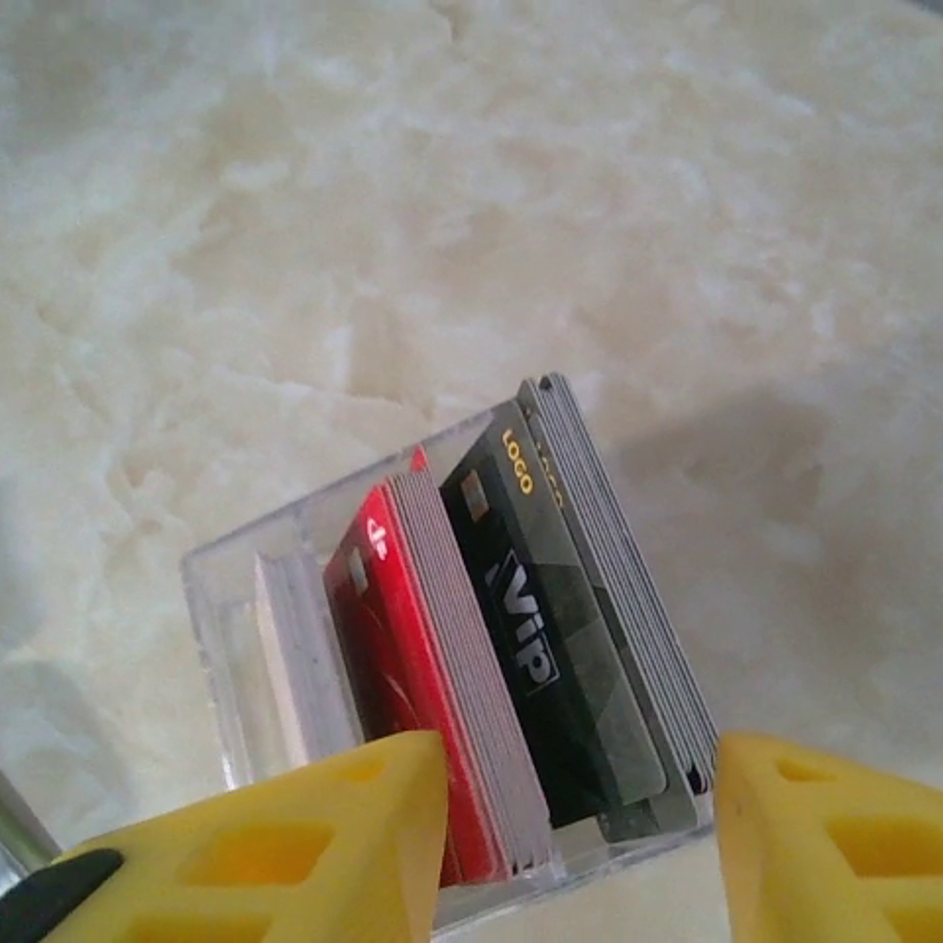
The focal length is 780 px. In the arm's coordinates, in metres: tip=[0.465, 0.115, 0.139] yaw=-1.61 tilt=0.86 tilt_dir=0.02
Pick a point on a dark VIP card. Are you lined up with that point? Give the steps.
Dark VIP card: pixel (598, 765)
Going straight down, the gripper lands at: (600, 788)
Error right in the picture ≈ 0.000 m
Error up in the picture ≈ 0.005 m
Picture right, in the arm's axes = (cos(yaw), sin(yaw)) = (cos(-1.61), sin(-1.61)) = (-0.039, -0.999)
Picture up, in the arm's axes = (-sin(yaw), cos(yaw)) = (0.999, -0.039)
Move = error right × picture right + error up × picture up = 0.000 × (-0.039, -0.999) + 0.005 × (0.999, -0.039) = (0.005, 0.000) m
New position = tip + move = (0.465, 0.115) + (0.005, 0.000) = (0.470, 0.115) m
Length of the move = √(0.005² + 0.000²) = 0.005 m
Lined up (within 0.02 m)? 0.005 < 0.02, so yes
